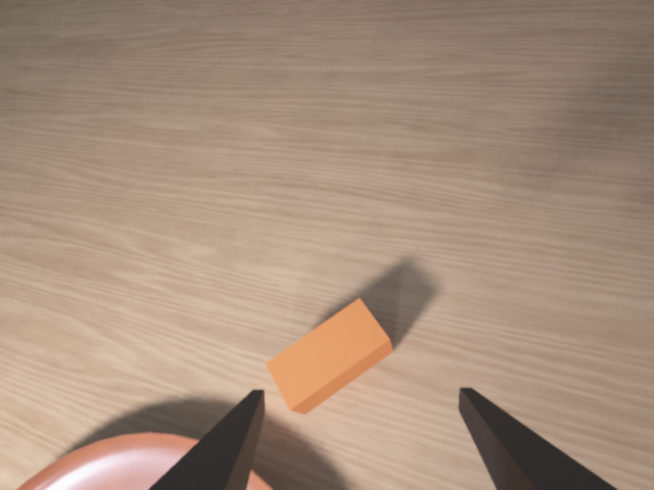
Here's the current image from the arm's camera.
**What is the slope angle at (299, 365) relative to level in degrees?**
About 0°

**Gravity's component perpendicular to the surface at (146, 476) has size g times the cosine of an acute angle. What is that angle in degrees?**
About 16°

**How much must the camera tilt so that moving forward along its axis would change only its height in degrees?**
About 30°

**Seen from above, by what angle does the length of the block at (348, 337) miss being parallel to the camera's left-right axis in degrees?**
About 32°

